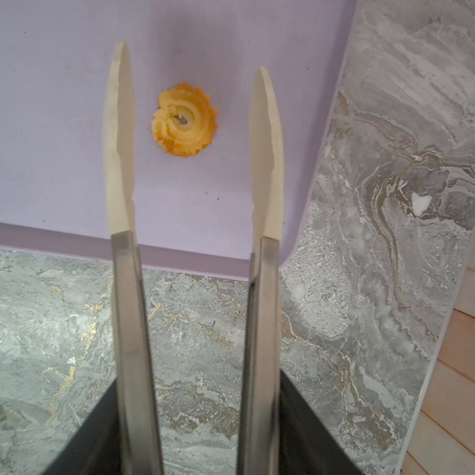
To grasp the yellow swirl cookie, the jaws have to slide left.
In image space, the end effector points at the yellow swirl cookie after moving up.
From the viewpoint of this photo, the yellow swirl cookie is 162 millimeters away.
